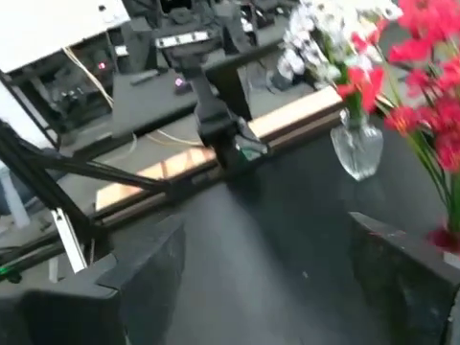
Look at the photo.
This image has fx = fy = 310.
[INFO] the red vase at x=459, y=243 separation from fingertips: 0.320 m
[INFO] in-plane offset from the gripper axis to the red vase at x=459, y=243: right: 0.222 m and down: 0.133 m
